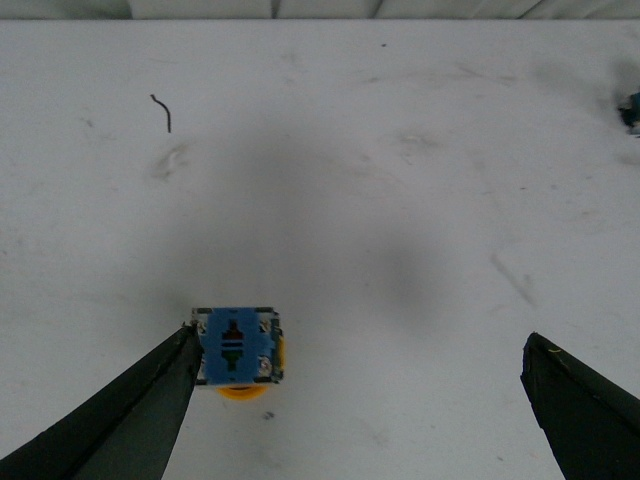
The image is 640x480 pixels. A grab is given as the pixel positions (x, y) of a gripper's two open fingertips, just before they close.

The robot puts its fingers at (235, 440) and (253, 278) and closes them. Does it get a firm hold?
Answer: Yes

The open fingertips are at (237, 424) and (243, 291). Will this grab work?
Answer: Yes

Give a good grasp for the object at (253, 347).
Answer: [[184, 358], [305, 350]]

